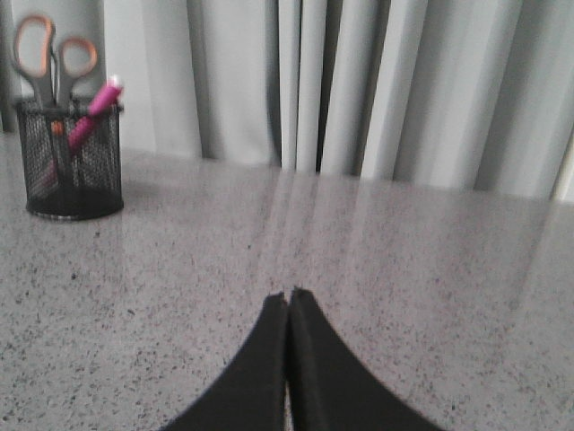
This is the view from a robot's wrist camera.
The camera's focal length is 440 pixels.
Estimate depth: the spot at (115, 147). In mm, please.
It's 406 mm away.
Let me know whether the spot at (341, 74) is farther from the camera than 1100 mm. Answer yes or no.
No.
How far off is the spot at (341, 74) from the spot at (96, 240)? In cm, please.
Close to 39.3 cm.
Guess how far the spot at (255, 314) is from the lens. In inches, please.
Close to 11.2 in.
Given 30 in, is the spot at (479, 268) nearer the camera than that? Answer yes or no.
Yes.
